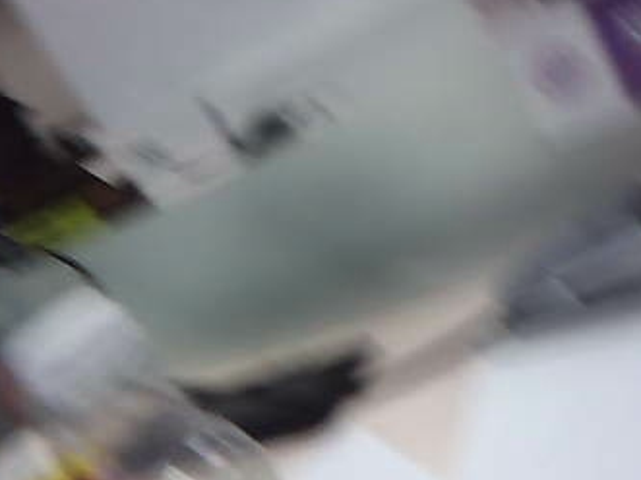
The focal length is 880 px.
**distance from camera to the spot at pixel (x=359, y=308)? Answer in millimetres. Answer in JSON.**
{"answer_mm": 738}

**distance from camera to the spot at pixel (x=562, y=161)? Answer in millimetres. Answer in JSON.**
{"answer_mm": 597}

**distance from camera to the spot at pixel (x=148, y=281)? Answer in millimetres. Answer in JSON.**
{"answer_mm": 815}

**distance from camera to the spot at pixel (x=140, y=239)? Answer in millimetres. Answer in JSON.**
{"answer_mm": 791}

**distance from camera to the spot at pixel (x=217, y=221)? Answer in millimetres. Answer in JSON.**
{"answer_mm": 749}

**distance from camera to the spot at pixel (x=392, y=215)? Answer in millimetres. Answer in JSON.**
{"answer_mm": 679}

